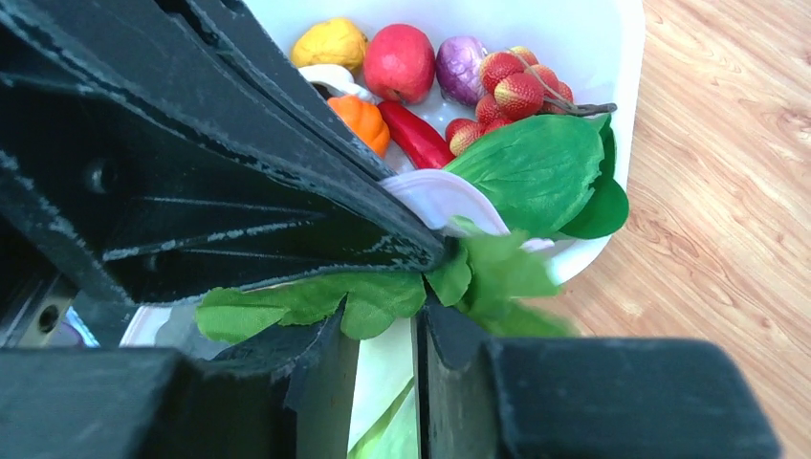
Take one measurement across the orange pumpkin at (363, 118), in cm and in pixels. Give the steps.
Real size ≈ 6.1 cm
Endpoints: (343, 96), (387, 144)
Apparent size = √((387 − 343)² + (144 − 96)²) = 65 px
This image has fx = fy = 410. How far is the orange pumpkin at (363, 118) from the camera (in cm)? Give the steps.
Distance = focal length × real size ÷ apparent size = 410 × 6.1 ÷ 65 = 38.5 cm
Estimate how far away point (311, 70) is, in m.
0.40
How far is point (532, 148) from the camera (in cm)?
27.3
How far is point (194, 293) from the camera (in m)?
0.10
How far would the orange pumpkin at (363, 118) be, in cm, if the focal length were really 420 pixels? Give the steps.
Distance = focal length × real size ÷ apparent size = 420 × 6.1 ÷ 65 = 39.4 cm
